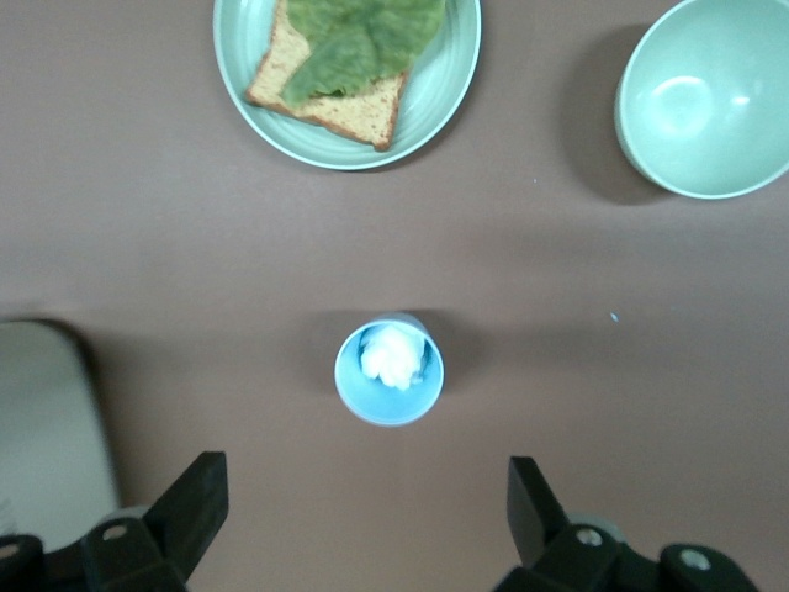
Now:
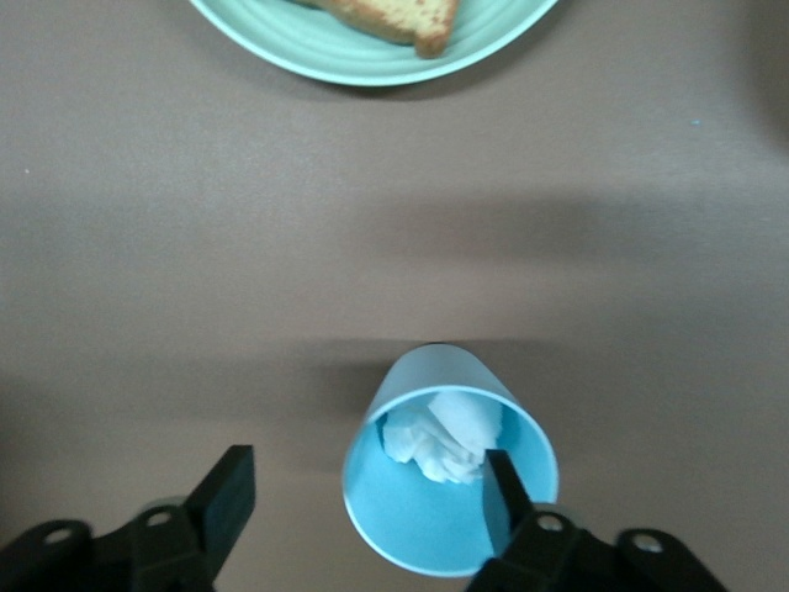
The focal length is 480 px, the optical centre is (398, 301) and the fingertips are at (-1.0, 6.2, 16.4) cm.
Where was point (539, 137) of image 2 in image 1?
[448, 192]
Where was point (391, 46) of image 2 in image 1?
[361, 145]
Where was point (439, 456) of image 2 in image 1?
[391, 371]
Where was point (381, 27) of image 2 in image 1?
[354, 138]
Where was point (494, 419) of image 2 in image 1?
[419, 347]
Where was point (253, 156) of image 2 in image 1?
[286, 204]
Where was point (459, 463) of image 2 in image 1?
[401, 373]
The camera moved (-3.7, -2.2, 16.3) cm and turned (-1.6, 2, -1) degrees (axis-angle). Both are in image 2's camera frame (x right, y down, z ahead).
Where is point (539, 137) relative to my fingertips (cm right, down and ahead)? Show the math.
Same point in image 1: (448, 192)
Lens distortion: small
Corrected for the turn = (448, 192) rotated by (1.6, -2, 1) degrees = (433, 179)
Disparity in x = 433 - 539 = -106 px
Pixels from centre = 433 - 398 = 35 px
Depth = (focal length · move right - pixels from centre · move ahead) / disparity = (480 · (-3.7) - 35 · 16.3) / (-106) = (-1776 - 570.5) / (-106) = -2346.5 / (-106) = 22.1 cm
Right of the camera = (x - centre x) · depth / focal length = (539 - 398) · 22.1 / 480 = 6.5 cm
Down from the camera = (y - centre y) · depth / focal length = (137 - 301) · 22.1 / 480 = -7.6 cm
From the fingertips = (right, down, depth) - fingertips = (6.5, -7.6, 22.1) - (-1.0, 6.2, 16.4) = (7.5, -13.8, 5.7) cm
Between the fingers? no
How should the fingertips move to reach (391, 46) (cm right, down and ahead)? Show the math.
Same point in image 1: (361, 145)
Lens distortion: small
Corrected for the turn = (361, 145) rotated by (1.6, -2, 1) degrees = (347, 129)
Disparity in y = 129 - 46 = 83 px
Pixels from centre = 129 - 301 = -172 px
Depth = (focal length · move down - pixels from centre · move ahead) / disparity = (480 · (-2.2) - (-172) · 16.3) / 83 = (-1056 - (-2803.6)) / 83 = 1747.6 / 83 = 21.1 cm
Right of the camera = (x - centre x) · depth / focal length = (391 - 398) · 21.1 / 480 = -0.3 cm
Down from the camera = (y - centre y) · depth / focal length = (46 - 301) · 21.1 / 480 = -11.2 cm
From the fingertips = (right, down, depth) - fingertips = (-0.3, -11.2, 21.1) - (-1.0, 6.2, 16.4) = (0.7, -17.4, 4.7) cm
Between the fingers? no
